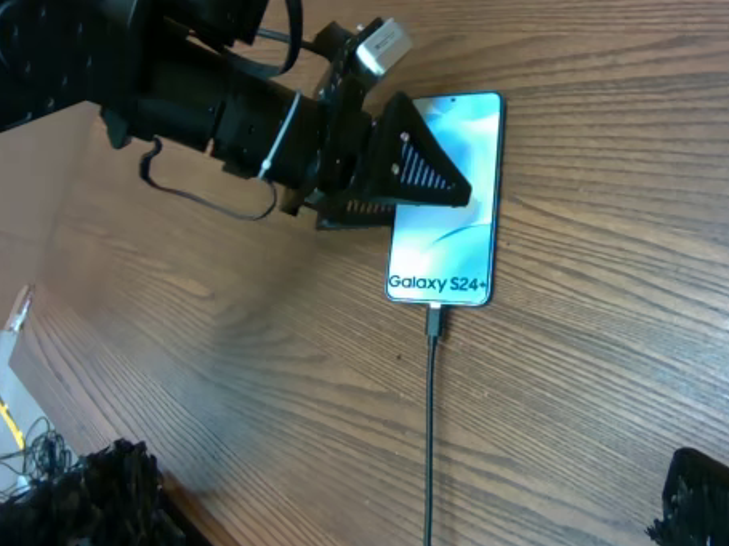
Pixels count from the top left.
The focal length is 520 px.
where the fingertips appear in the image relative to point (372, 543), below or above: above
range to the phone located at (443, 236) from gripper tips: 291 mm
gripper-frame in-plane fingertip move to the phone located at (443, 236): right by 18 mm / down by 55 mm
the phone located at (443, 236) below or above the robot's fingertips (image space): above
